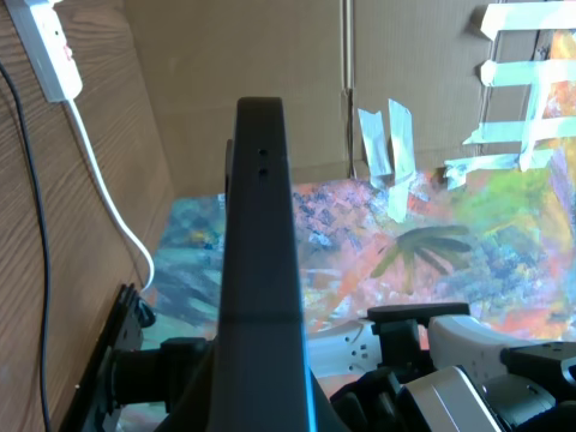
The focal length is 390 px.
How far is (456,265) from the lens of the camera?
46.12 inches

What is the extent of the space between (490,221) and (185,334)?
953 millimetres

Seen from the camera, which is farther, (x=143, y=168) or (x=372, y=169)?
(x=372, y=169)

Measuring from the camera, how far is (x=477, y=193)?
104.3cm

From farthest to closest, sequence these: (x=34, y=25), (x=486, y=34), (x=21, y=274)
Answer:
(x=486, y=34)
(x=34, y=25)
(x=21, y=274)

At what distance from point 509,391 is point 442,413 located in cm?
13.9

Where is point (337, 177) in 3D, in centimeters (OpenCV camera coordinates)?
(12.1, -9.6, 97.9)

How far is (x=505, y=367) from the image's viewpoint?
306 millimetres

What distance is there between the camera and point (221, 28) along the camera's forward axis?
30.73 inches

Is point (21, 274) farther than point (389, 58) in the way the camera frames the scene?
No

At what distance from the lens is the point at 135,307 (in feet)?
1.861

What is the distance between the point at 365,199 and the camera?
102.6 cm

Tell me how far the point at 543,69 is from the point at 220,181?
0.767 meters

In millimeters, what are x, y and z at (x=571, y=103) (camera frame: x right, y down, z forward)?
(651, -258, 935)

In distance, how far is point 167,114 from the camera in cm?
85.6

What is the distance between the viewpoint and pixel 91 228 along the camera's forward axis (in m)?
0.511

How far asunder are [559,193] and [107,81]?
111.2 centimetres

